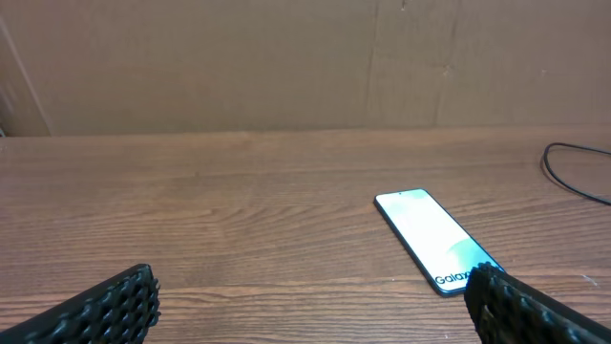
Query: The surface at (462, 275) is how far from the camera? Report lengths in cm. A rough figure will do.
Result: 30
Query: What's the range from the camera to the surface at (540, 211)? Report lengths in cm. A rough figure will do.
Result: 39
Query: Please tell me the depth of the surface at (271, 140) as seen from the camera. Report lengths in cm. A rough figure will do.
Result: 57
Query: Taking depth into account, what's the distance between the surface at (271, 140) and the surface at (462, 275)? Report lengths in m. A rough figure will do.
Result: 0.38
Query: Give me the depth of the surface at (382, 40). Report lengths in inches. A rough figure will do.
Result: 22
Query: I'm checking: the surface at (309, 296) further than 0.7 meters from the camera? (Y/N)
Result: N
